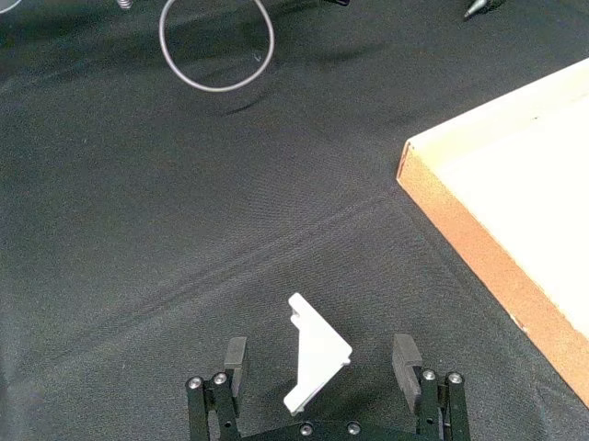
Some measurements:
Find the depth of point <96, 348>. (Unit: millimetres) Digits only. 208
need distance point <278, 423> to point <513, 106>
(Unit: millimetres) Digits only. 253
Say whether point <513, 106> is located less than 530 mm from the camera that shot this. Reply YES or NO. YES
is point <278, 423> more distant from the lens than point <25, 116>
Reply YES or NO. NO
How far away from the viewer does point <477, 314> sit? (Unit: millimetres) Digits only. 209
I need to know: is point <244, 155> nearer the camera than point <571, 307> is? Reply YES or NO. NO
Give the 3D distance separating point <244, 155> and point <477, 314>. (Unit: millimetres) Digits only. 190
